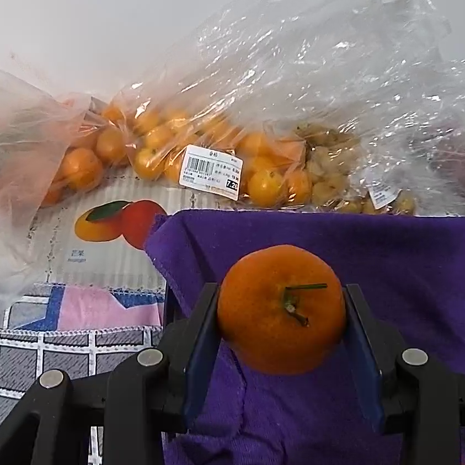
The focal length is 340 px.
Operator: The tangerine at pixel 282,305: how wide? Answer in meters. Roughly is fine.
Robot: 0.04 meters
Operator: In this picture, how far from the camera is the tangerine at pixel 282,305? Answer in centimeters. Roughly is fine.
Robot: 9 centimeters
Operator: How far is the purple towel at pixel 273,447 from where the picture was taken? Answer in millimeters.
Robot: 174 millimeters
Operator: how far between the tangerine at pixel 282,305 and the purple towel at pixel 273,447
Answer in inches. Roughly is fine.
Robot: 6 inches
